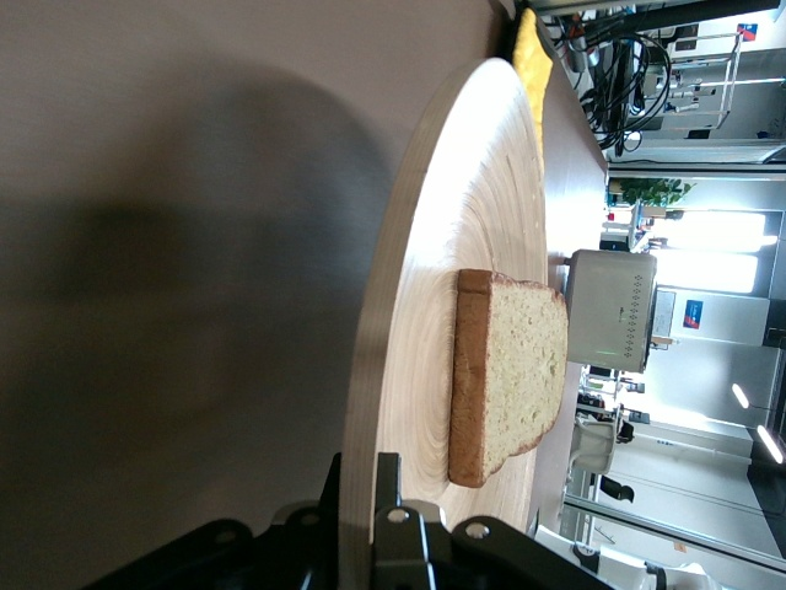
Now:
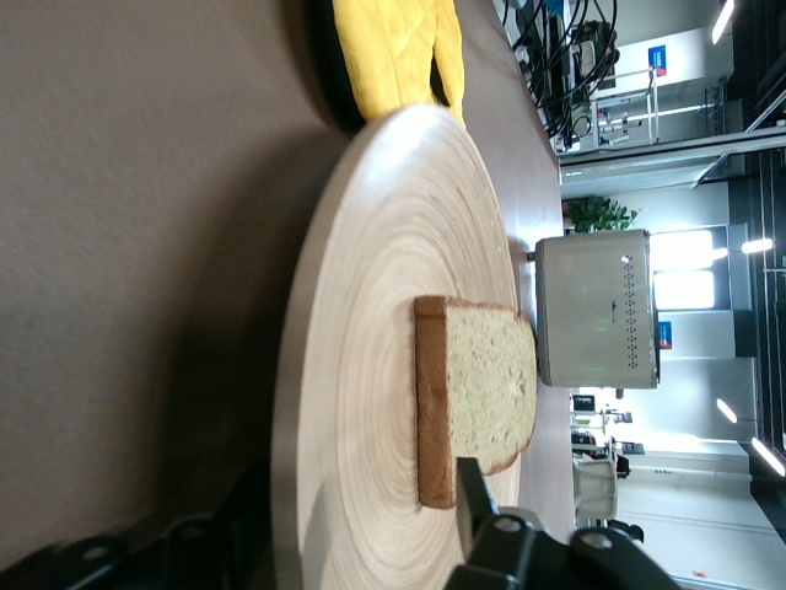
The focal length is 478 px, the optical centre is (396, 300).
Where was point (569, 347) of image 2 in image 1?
[584, 334]
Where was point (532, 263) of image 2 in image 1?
[567, 266]
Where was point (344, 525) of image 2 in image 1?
hidden
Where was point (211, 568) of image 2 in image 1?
on the gripper
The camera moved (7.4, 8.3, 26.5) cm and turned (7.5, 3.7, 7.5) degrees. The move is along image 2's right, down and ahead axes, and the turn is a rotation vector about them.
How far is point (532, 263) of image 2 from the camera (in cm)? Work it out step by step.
Match in image 1: (567, 266)
Lens distortion: small
Corrected for the turn = (567, 266) rotated by (-7.5, -3.7, -7.5) degrees = (531, 309)
Parallax in y = 309 - 263 = 46 px
Pixels from centre = 309 - 300 = 9 px
Depth = (focal length × move down - pixels from centre × move ahead) / parallax = (478 × 8.3 - 9 × 26.5) / 46 = (3967.4 - 238.5) / 46 = 3728.9 / 46 = 81.1 cm
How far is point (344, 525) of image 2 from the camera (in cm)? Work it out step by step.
Match in image 1: hidden, so can't triangulate
Depth ≈ 17.0 cm
